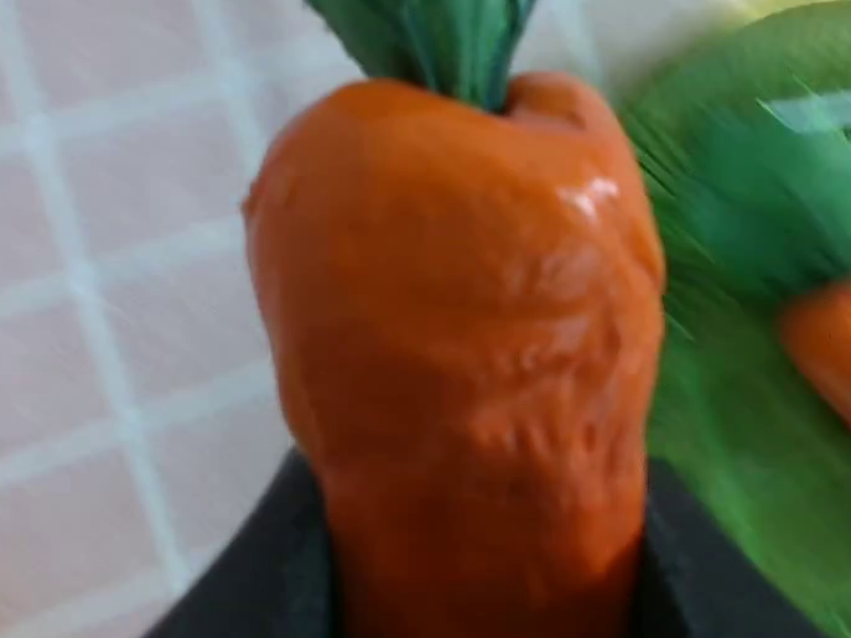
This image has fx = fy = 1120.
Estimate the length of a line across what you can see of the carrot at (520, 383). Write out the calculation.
Actual size ≈ 3.0 cm
Edge pixels: (278, 393), (655, 378)
Size in pixels = √((655 - 278)² + (393 - 378)²) = 377 px
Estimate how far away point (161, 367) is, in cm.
25.6
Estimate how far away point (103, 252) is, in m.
0.26
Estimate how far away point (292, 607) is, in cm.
7.9
